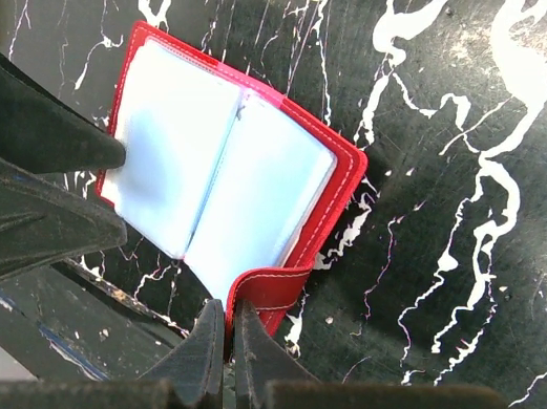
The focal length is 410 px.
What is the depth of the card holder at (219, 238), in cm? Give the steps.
Actual span: about 9.9 cm
Edges: (167, 253), (259, 80)
Span in the image = sqrt((259 - 167)^2 + (253 - 80)^2) = 196 px
Distance from the camera = focal length * actual span / span in the image = 410 * 9.9 / 196 = 20.7 cm
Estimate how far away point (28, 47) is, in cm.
26.8
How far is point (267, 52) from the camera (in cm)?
18.3
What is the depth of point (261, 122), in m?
0.174
